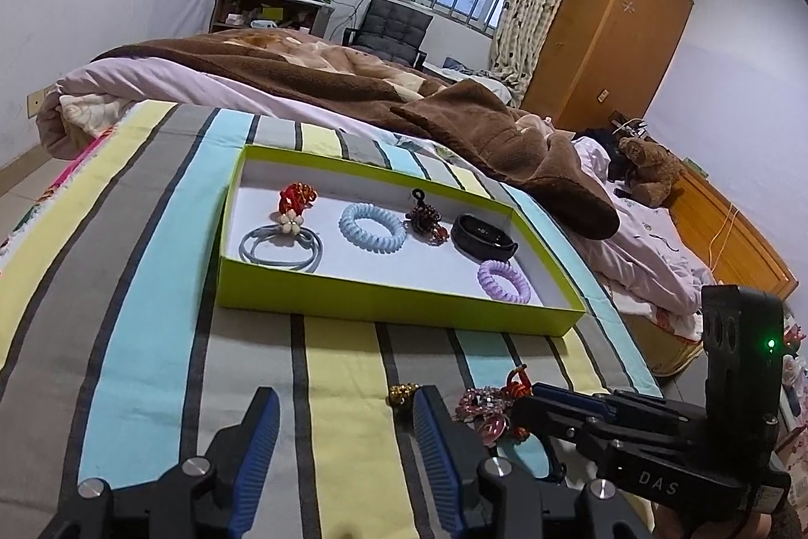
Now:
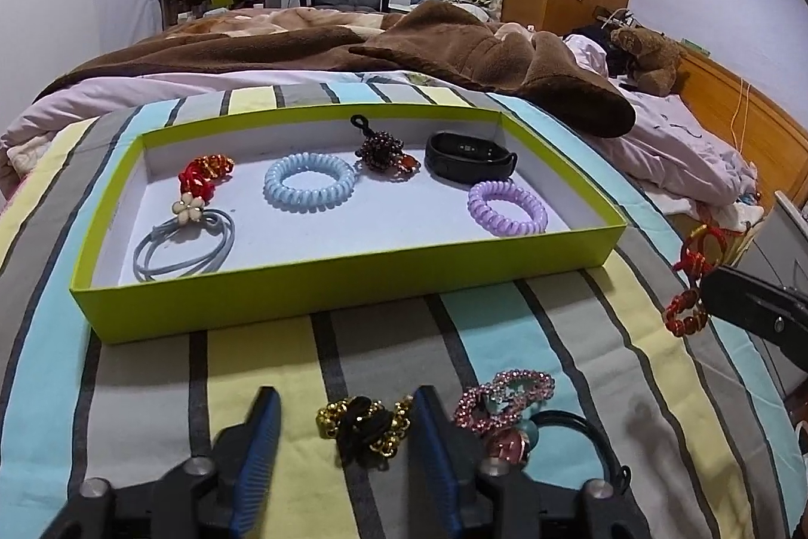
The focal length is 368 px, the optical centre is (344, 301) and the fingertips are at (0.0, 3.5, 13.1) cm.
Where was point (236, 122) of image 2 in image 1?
[314, 161]
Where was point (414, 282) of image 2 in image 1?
[439, 317]
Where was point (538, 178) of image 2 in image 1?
[529, 265]
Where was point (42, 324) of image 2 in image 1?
[148, 275]
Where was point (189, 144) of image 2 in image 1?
[277, 167]
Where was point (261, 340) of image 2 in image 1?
[342, 331]
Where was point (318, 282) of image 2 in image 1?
[381, 301]
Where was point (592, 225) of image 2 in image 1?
[559, 306]
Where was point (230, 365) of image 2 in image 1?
[321, 342]
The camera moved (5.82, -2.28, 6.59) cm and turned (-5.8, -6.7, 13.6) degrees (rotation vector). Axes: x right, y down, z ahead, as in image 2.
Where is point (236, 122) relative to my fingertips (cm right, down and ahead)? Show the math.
In image 1: (314, 161)
Lens distortion: too large to triangulate
Depth by eye: about 21.9 cm
Right of the camera: about -7.3 cm
Down from the camera: about -12.1 cm
Offset = (right, down, depth) - fingertips = (-7.3, -12.1, 21.9) - (0.0, 3.5, 13.1) = (-7.3, -15.6, 8.8) cm
Between the fingers? no
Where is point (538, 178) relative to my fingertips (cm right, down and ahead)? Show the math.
In image 1: (529, 265)
Lens distortion: too large to triangulate
Depth by eye: about 23.1 cm
Right of the camera: about 14.3 cm
Down from the camera: about -9.0 cm
Offset = (right, down, depth) - fingertips = (14.3, -9.0, 23.1) - (0.0, 3.5, 13.1) = (14.3, -12.5, 10.0) cm
Between the fingers? no
